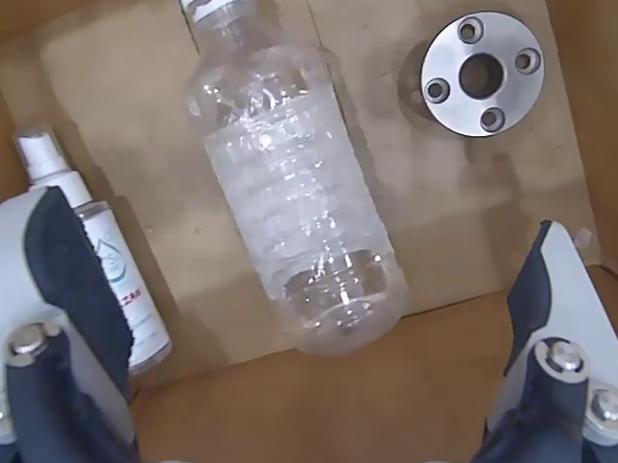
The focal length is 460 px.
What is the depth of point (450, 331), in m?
0.244
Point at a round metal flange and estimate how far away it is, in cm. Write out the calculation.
Position in the image: (484, 71)
Endpoints: (482, 11), (482, 136)
Apparent span = 136 - 11 = 125 px
True span ≈ 5.9 cm
Distance = focal length · true span / apparent span = 460 · 5.9 / 125 = 21.7 cm
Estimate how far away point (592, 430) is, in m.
0.077
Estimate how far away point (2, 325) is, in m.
0.087
